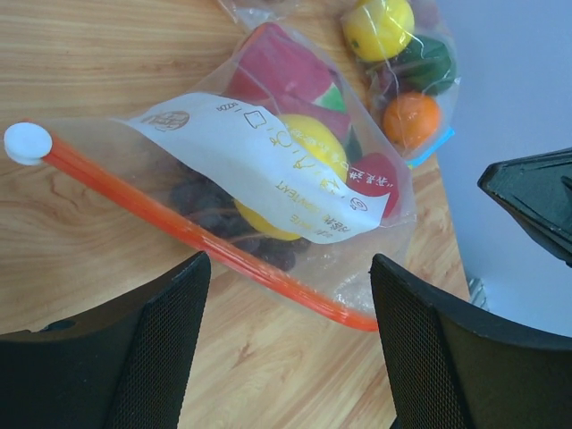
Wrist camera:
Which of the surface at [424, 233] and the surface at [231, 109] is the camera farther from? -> the surface at [424, 233]
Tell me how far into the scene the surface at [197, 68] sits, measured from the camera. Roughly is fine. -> ~0.29 meters
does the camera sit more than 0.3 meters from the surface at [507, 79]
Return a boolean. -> true
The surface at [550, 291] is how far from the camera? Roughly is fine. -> ~0.65 meters
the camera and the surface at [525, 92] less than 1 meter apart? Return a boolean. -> true
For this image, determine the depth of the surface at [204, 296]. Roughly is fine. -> ~0.14 meters
